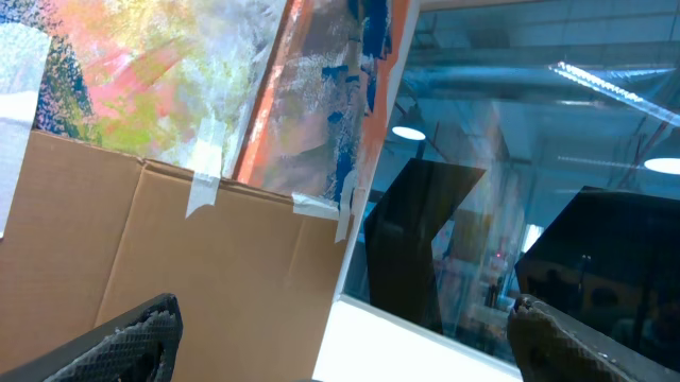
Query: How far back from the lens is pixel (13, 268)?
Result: Roughly 38 cm.
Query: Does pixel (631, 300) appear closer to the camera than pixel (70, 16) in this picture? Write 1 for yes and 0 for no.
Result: 0
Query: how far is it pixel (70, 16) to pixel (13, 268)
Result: It comes to 29 cm.
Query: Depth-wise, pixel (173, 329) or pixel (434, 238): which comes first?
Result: Pretty sure it's pixel (173, 329).
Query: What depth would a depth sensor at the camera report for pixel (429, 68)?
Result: Roughly 94 cm.
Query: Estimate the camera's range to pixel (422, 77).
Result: Close to 95 cm.
